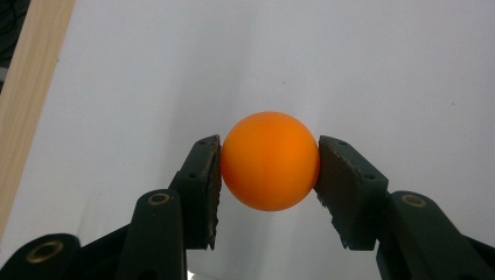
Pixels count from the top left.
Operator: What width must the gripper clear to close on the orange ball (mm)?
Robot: approx. 36 mm
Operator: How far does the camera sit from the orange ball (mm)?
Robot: approx. 82 mm
